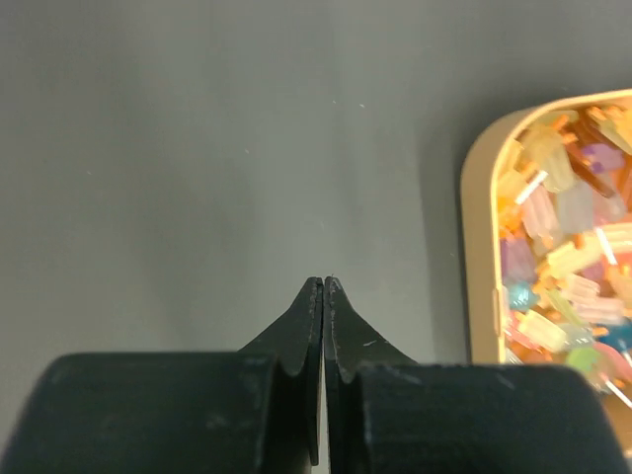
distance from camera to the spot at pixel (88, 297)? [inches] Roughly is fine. 8 in
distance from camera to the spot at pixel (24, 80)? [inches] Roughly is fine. 8 in
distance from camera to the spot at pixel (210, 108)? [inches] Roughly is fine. 8 in
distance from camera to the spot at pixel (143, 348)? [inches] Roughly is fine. 9 in
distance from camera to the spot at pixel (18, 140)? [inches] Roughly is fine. 8 in
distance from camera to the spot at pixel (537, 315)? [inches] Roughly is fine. 8 in
